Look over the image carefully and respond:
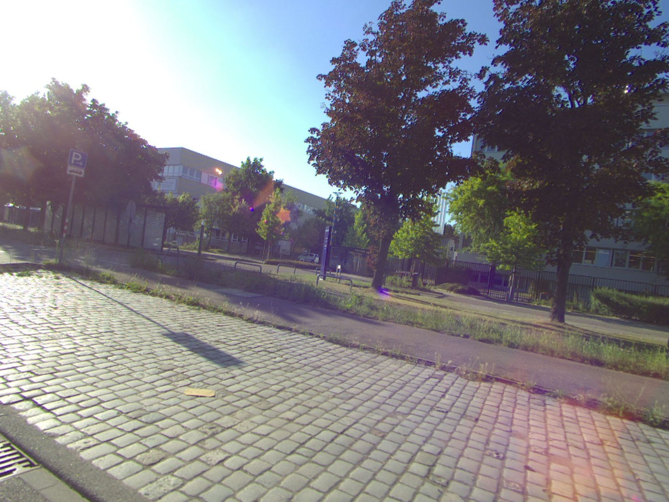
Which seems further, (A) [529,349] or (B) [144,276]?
(B) [144,276]

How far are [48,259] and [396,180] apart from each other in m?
11.9

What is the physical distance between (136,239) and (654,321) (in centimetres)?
3176

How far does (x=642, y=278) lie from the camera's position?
3944 cm

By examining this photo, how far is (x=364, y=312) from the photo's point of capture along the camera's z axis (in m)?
9.77

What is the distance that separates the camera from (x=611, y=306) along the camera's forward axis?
2627 centimetres

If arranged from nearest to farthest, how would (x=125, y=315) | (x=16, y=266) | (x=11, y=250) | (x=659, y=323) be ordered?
(x=125, y=315) → (x=16, y=266) → (x=11, y=250) → (x=659, y=323)

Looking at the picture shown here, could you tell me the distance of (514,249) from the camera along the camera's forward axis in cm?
2845

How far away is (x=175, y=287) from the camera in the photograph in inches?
410

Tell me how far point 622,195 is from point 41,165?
33565 mm

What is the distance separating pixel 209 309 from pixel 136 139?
62.0 ft

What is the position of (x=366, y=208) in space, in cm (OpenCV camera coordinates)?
(134, -169, 1736)

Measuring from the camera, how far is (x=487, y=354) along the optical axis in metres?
7.25

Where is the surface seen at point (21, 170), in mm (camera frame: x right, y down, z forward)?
(-19363, -4792, 24739)

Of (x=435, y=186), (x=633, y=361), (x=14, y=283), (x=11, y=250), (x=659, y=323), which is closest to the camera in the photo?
(x=633, y=361)

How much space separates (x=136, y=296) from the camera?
9.00 m

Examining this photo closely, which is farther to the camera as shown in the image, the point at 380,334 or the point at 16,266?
the point at 16,266

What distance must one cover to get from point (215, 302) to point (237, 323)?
5.51ft

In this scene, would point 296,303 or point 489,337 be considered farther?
point 296,303

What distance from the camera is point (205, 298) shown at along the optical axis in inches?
355

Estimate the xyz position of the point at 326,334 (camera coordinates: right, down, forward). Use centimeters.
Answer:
(-14, 144, 732)

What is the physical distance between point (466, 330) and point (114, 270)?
10.2m

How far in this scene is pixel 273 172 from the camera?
2459 inches
